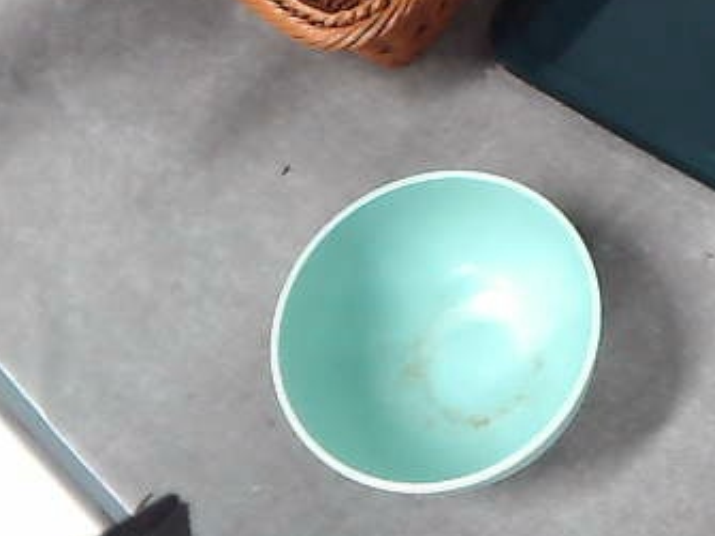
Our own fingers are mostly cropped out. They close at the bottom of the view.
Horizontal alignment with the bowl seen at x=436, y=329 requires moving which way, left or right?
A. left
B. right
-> A.
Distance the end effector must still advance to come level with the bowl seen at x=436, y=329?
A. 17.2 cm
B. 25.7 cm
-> B.
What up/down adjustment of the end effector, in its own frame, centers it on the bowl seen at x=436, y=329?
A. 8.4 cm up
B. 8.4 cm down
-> B.
